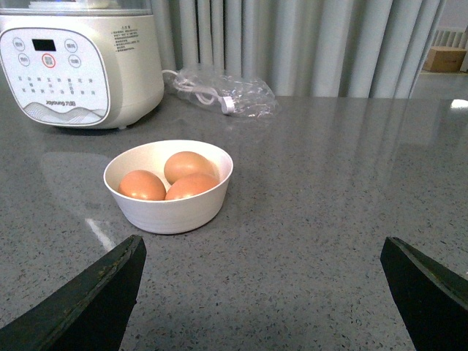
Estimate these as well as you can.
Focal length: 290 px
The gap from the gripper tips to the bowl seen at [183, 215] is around 14.9 cm.
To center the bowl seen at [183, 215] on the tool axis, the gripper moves 5.1 cm to the left and 7.7 cm down.
